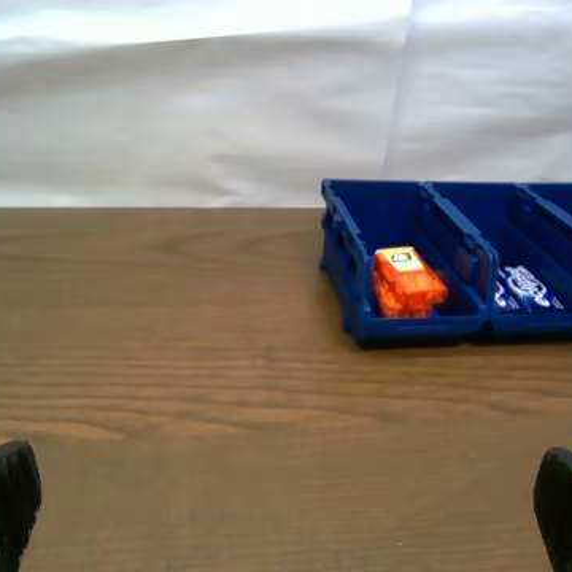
How much approach distance remains between the fingertips and the tray at 417,324?
[A] 26 centimeters
[B] 15 centimeters
A
How big is the sideways gap from the hand to the tray at 417,324, and which way?
[A] left 9 centimeters
[B] right 9 centimeters
B
